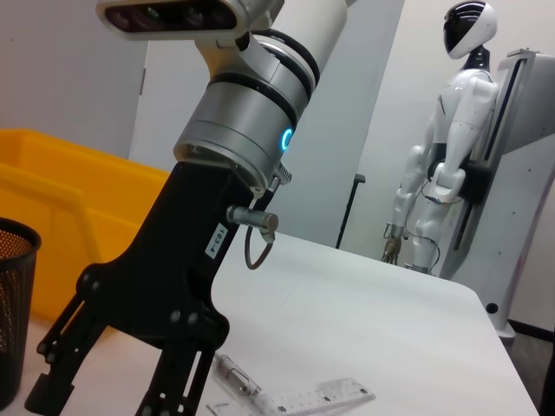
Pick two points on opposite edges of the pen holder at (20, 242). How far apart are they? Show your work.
Real size ≈ 10.3 cm
Opposite edges: (20, 224), (20, 381)
Size in pixels = 381 − 224 = 157 px
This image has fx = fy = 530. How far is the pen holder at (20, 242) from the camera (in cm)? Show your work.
Depth = focal length × real size ÷ size in pixels = 530 × 10.3 ÷ 157 = 34.8 cm
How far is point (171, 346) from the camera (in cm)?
24.5
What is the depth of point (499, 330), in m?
2.07
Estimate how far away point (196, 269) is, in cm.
26.2
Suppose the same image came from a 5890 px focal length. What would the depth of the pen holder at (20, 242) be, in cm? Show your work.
Depth = focal length × real size ÷ size in pixels = 5890 × 10.3 ÷ 157 = 386.4 cm
